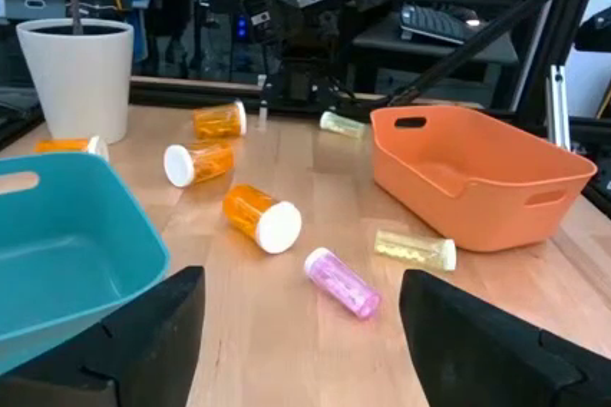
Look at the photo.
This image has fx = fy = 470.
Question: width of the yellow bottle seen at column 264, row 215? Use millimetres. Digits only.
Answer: 42

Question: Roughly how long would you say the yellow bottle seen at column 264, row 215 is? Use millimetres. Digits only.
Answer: 79

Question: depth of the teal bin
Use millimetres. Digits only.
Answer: 386

